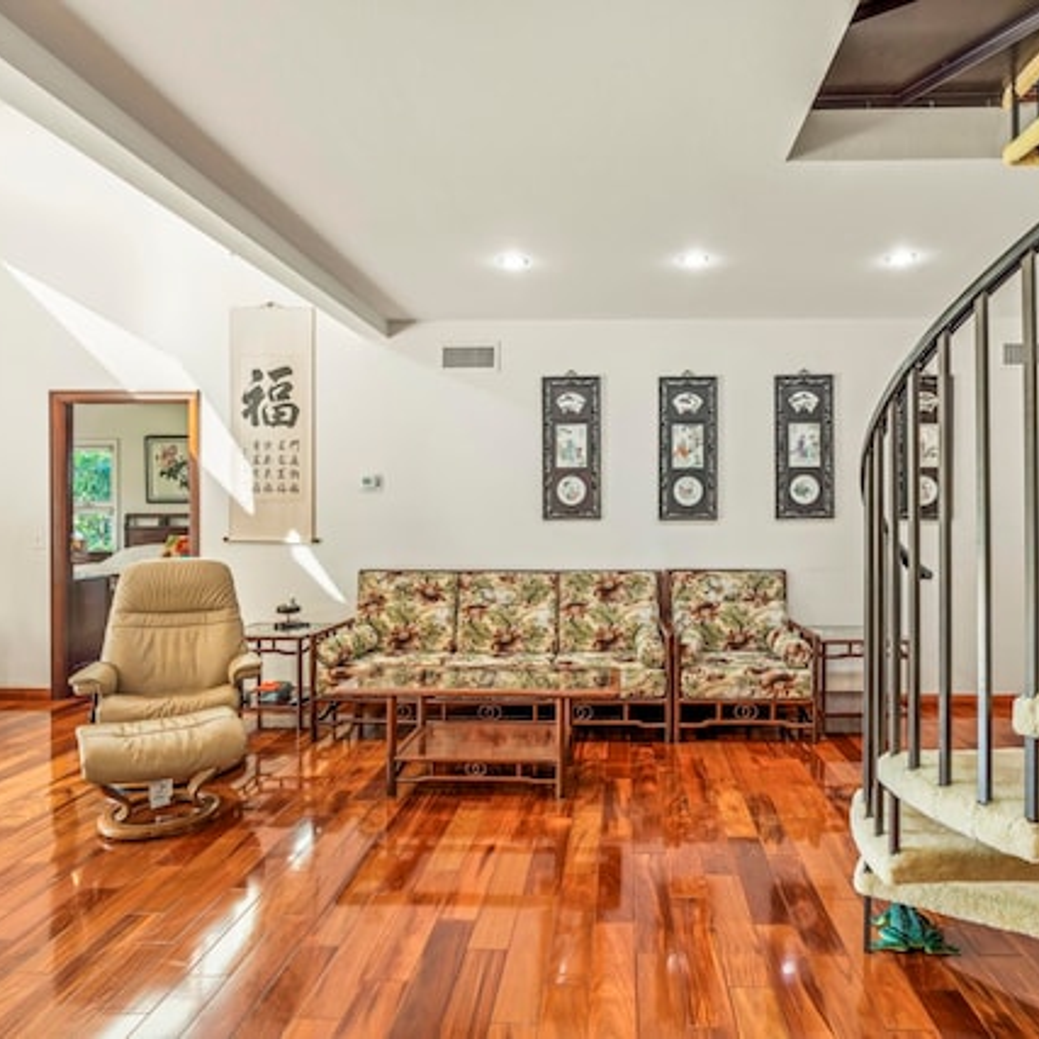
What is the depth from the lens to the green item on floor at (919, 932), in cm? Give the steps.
Opposite edges: (870, 944), (956, 950)
Physical size parallel to the image plane ≈ 25.5 cm
Apparent size = √((956 − 870)² + (950 − 944)²) = 86 px
Focal length ≈ 790 px
Distance = focal length × physical size / apparent size = 790 × 25.5 / 86 = 234.2 cm
